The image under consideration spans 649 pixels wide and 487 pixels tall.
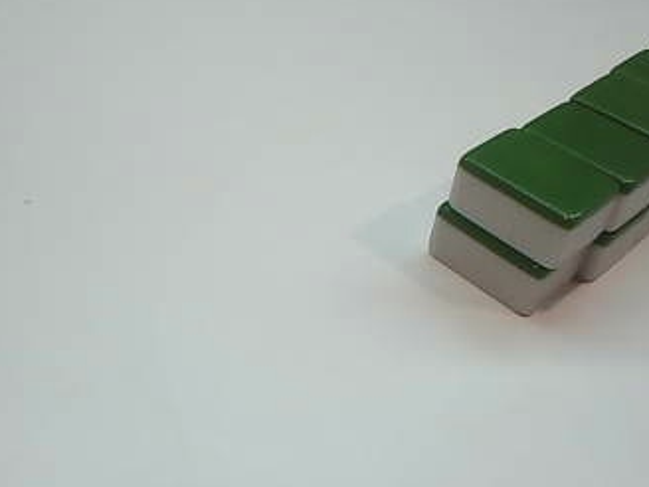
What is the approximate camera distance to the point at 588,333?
30.3cm

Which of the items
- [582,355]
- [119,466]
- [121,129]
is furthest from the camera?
[121,129]

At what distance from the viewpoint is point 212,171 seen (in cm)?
34.3

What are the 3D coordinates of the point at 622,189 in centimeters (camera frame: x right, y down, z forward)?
(9.6, -1.8, 29.5)

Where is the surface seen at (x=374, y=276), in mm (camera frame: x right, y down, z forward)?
(17, 11, 310)

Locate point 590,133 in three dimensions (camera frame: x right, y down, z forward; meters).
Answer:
(0.093, -0.039, 0.317)

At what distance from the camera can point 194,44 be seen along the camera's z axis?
0.417m

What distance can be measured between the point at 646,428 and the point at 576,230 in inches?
2.44

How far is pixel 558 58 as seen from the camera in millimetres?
456

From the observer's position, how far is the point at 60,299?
0.281 meters

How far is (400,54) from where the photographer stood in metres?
0.437

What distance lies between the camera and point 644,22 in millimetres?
502

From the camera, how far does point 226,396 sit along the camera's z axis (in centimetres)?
26.1

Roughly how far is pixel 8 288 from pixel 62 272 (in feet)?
0.057

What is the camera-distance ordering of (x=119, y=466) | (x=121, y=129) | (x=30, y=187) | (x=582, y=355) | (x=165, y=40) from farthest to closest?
(x=165, y=40) > (x=121, y=129) > (x=30, y=187) > (x=582, y=355) > (x=119, y=466)

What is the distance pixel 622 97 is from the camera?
0.338 metres

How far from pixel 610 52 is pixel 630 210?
187 mm

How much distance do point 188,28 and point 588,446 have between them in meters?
0.270

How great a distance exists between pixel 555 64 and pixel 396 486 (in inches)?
10.81

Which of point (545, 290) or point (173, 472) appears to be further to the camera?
point (545, 290)

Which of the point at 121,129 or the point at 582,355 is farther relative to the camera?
the point at 121,129

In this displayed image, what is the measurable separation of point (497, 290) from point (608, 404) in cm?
5.1
